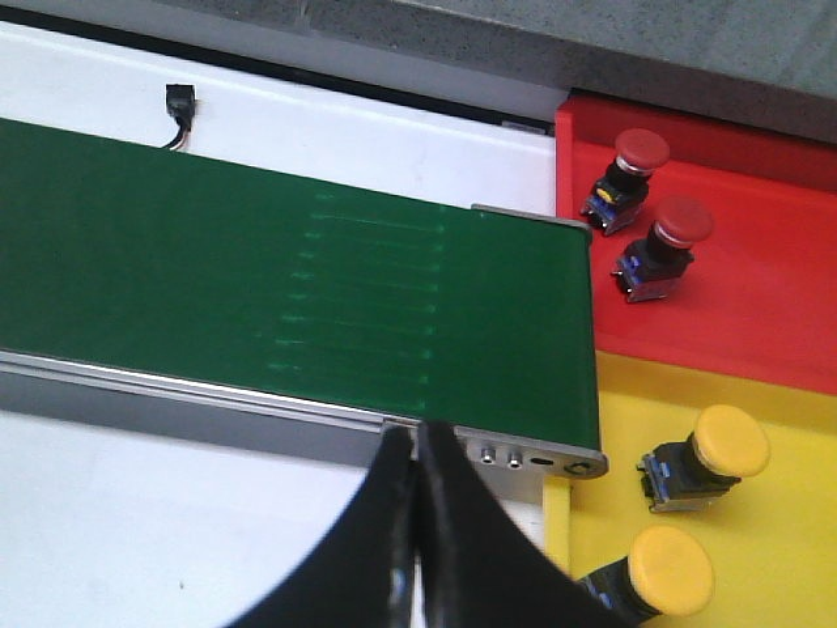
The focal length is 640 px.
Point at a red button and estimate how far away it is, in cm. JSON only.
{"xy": [641, 147], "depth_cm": 44.5}
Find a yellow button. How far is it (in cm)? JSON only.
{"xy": [670, 568], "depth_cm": 28.2}
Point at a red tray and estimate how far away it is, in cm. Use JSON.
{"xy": [751, 313], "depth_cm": 46.9}
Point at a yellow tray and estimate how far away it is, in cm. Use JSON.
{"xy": [768, 535], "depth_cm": 37.4}
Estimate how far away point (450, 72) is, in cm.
53.2
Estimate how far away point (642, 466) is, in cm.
38.2
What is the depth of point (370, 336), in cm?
33.8
